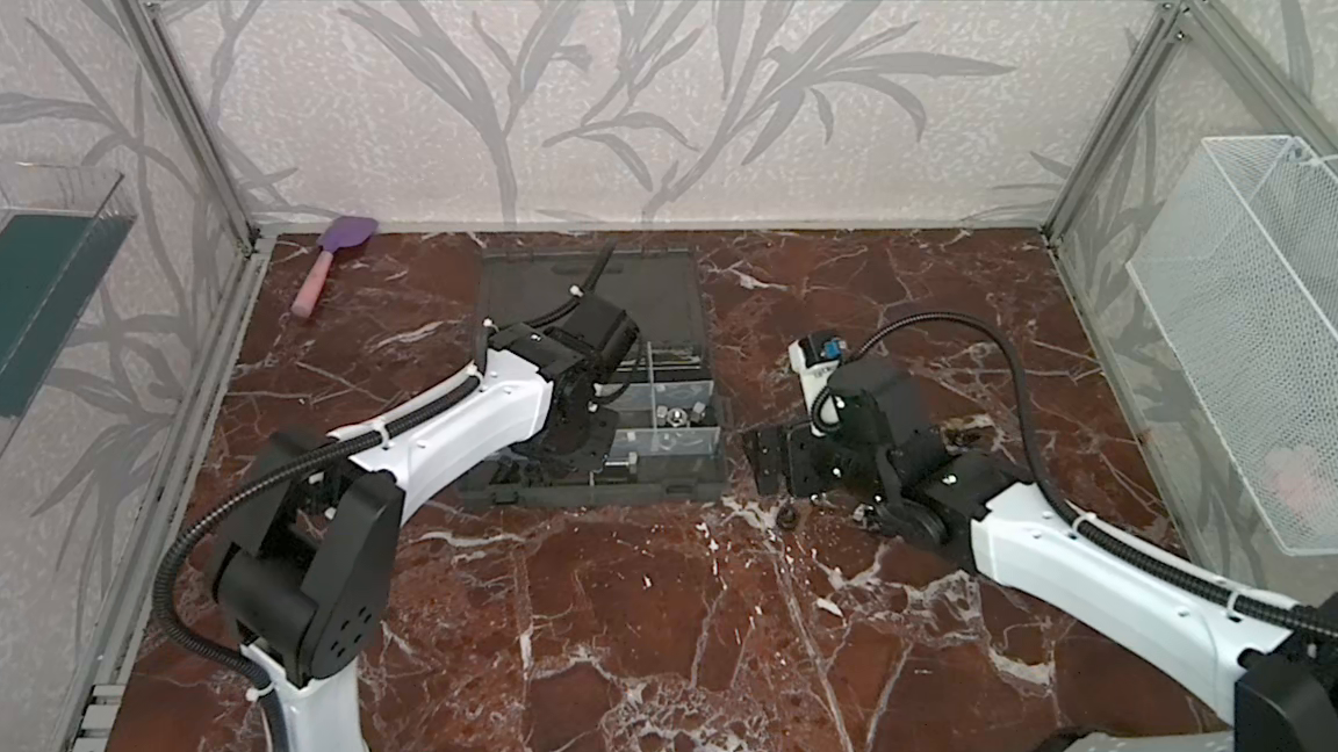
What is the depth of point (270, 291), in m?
1.173
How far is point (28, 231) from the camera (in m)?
0.798
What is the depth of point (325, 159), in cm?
118.9
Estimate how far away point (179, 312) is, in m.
1.120
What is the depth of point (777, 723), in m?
0.817
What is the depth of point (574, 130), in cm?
115.9
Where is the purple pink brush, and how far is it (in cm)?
(349, 229), 125.5 cm
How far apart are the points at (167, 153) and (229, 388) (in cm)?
30.9
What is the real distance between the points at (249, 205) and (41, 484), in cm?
50.1
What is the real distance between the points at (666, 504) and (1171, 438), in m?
0.637
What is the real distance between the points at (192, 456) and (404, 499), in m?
0.663
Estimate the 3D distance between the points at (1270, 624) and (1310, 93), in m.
0.639
